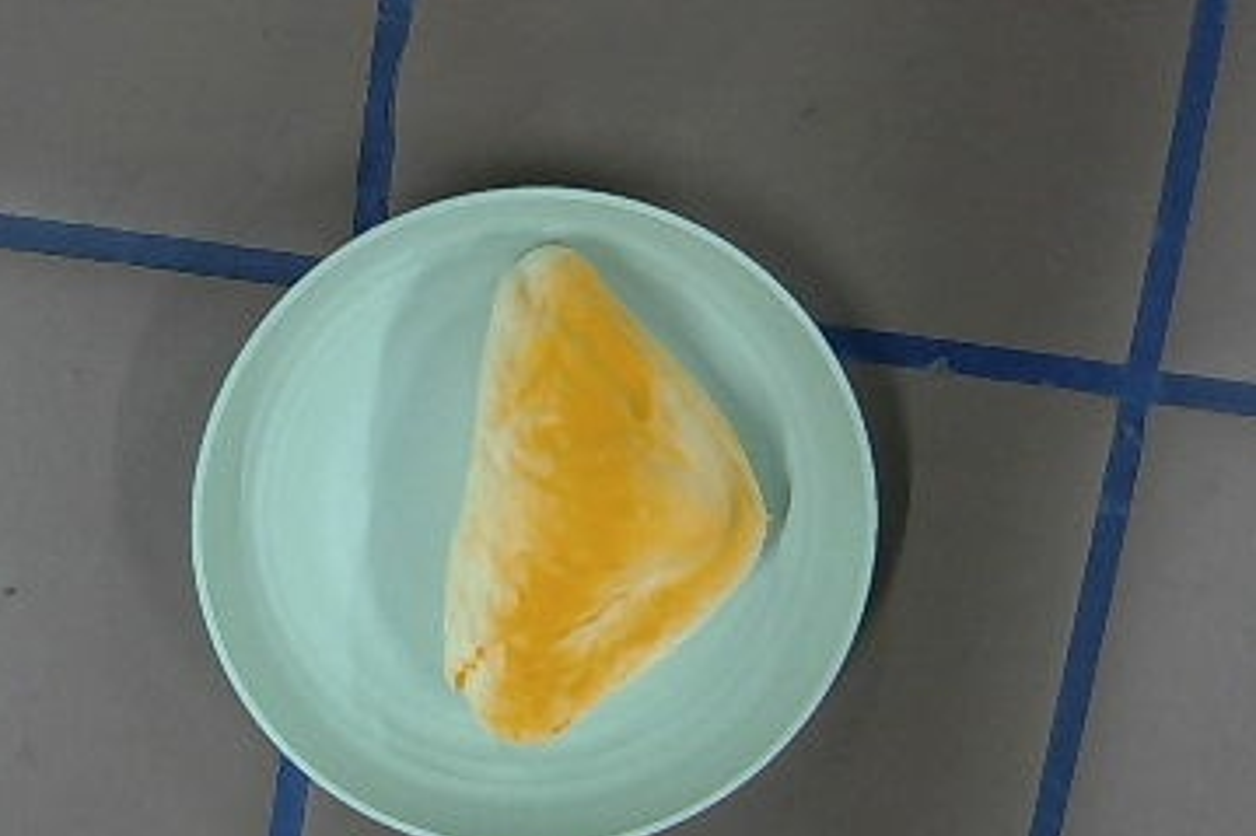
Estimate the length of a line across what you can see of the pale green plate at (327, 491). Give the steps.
Physical size ≈ 20.1 cm
Edges: (194, 521), (876, 521)
Apparent size = 876 - 194 = 682 px
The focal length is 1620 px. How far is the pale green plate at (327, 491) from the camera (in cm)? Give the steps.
Depth = focal length * physical size / apparent size = 1620 * 20.1 / 682 = 47.7 cm
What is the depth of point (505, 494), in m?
0.447
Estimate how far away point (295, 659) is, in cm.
48.7
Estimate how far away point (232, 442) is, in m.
0.471
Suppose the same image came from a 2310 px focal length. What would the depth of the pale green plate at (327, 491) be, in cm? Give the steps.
Depth = focal length * physical size / apparent size = 2310 * 20.1 / 682 = 68.1 cm
